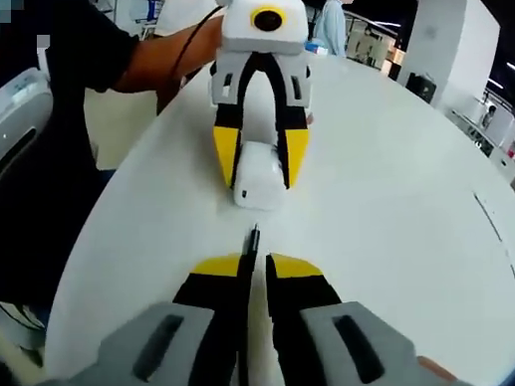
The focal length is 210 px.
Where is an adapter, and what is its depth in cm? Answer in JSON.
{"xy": [258, 178], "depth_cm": 16.1}
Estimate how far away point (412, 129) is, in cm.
42.9
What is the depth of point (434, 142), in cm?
40.2
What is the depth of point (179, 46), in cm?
28.2
